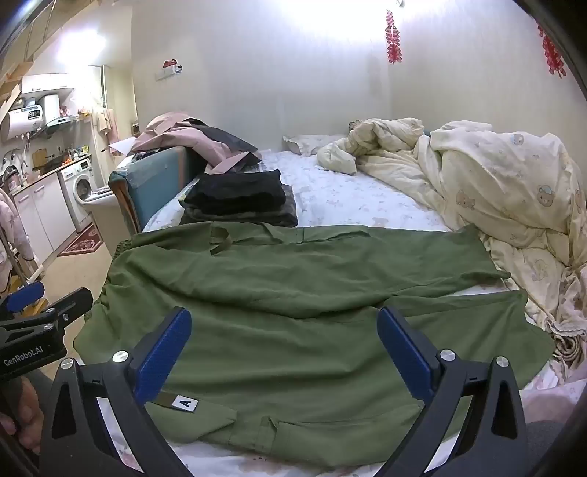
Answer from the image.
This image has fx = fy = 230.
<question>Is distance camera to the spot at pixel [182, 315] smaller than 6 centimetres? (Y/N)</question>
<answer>N</answer>
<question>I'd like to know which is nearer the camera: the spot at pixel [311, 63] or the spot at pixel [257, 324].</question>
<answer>The spot at pixel [257, 324]</answer>
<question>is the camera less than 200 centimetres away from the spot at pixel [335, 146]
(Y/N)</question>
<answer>Y</answer>
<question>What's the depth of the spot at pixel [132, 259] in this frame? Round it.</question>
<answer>42 centimetres</answer>
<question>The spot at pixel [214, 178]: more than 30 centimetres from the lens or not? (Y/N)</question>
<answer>Y</answer>
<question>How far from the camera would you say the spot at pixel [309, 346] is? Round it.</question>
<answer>30 centimetres</answer>
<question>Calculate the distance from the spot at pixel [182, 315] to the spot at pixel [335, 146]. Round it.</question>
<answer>113 centimetres</answer>
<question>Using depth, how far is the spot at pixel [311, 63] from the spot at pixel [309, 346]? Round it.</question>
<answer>185 centimetres</answer>
